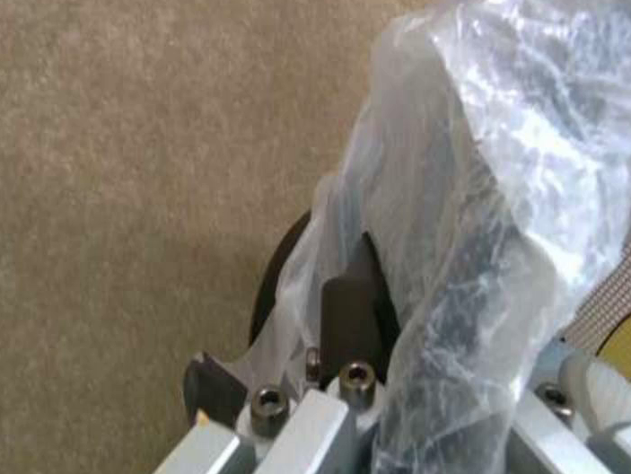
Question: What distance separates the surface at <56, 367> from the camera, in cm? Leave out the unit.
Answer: 33.4

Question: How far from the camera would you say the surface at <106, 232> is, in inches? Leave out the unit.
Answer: 14.6

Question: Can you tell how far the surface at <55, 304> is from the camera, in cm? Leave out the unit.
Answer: 34.4

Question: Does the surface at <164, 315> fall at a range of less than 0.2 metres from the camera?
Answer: No.

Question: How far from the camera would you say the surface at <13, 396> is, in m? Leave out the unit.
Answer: 0.320

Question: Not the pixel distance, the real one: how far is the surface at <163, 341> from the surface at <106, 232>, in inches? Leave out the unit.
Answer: 3.2

